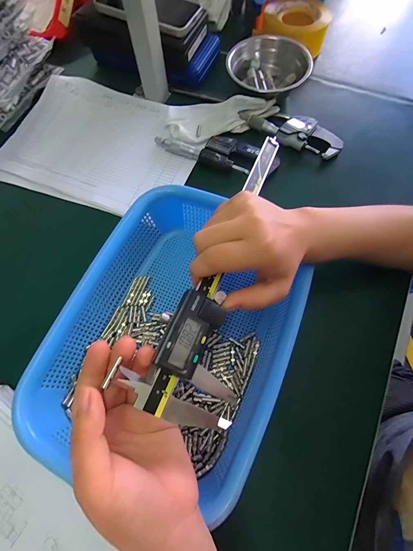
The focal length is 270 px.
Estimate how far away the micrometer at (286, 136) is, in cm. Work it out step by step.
Opposite edges: (239, 112), (342, 149)
Actual size: about 16.7 cm
Size in pixels = sqrt((342 - 239)^2 + (149 - 112)^2) = 109 px
Depth = focal length * actual size / size in pixels = 270 * 16.7 / 109 = 41.4 cm
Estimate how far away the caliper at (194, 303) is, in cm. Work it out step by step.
Opposite edges: (268, 137), (219, 429)
Actual size: about 25.3 cm
Size in pixels = sqrt((268 - 219)^2 + (429 - 137)^2) = 296 px
Depth = focal length * actual size / size in pixels = 270 * 25.3 / 296 = 23.1 cm
